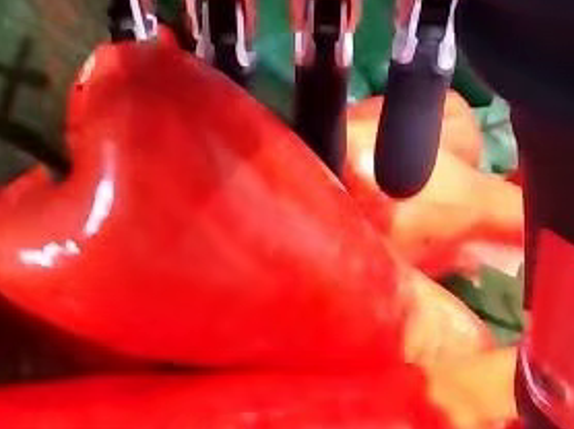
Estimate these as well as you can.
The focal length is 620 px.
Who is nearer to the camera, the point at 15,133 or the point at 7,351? The point at 15,133
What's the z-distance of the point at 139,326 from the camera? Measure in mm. 104 millimeters
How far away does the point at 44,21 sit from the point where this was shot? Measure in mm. 88 millimeters
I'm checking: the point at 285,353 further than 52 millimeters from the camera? Yes
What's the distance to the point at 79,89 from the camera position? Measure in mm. 97 millimeters
